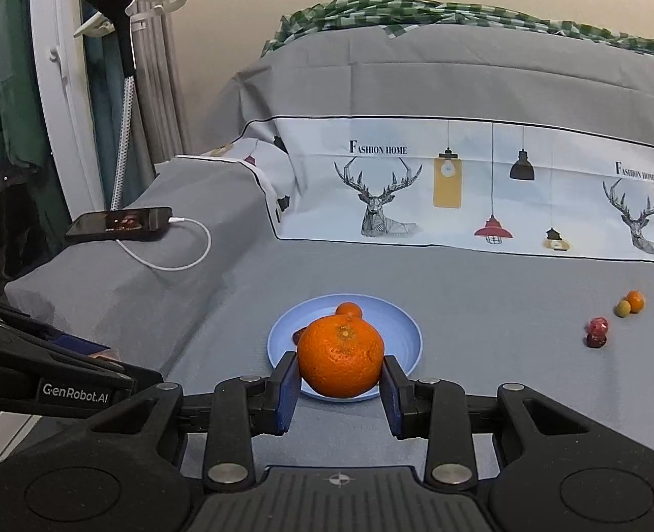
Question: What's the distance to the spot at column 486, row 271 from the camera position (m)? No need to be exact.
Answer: Roughly 0.64 metres.

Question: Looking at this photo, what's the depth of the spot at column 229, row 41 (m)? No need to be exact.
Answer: Approximately 0.98 metres.

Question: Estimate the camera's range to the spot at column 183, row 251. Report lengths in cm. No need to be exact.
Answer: Close to 51 centimetres.

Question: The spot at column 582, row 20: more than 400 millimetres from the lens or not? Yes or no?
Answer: yes

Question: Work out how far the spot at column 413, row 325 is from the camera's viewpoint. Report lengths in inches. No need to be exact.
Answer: Roughly 20 inches from the viewpoint.

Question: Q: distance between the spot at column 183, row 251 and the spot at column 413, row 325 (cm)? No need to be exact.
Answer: Just about 33 centimetres.

